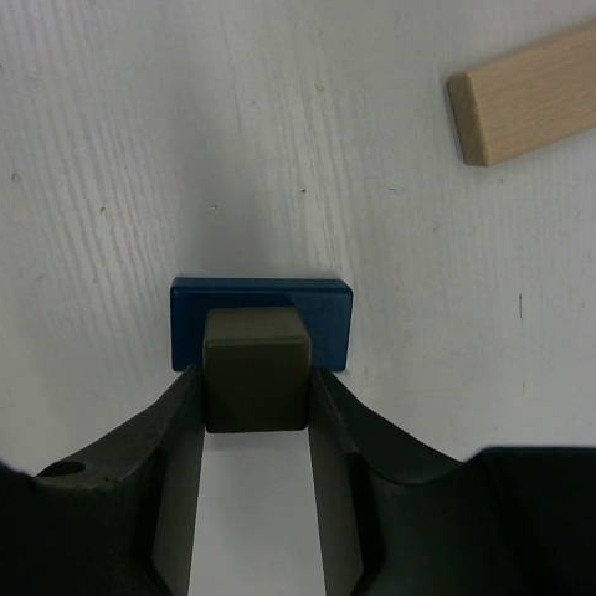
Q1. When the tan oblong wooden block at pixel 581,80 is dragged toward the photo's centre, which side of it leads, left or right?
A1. left

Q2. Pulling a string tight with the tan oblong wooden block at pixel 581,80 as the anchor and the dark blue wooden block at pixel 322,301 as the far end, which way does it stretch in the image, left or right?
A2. left

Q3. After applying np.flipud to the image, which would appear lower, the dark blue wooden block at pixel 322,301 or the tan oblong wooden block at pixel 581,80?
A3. the tan oblong wooden block

